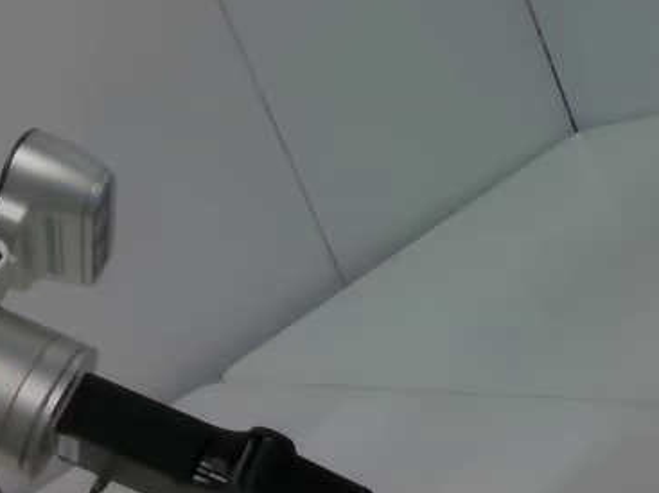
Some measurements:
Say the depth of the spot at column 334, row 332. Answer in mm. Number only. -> 982
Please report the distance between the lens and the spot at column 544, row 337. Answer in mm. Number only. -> 758
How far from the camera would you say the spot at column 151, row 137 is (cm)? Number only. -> 102.8
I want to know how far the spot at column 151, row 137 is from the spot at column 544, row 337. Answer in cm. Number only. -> 44.9
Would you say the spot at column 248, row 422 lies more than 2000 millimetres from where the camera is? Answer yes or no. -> No.
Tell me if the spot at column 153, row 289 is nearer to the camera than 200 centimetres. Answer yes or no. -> Yes.
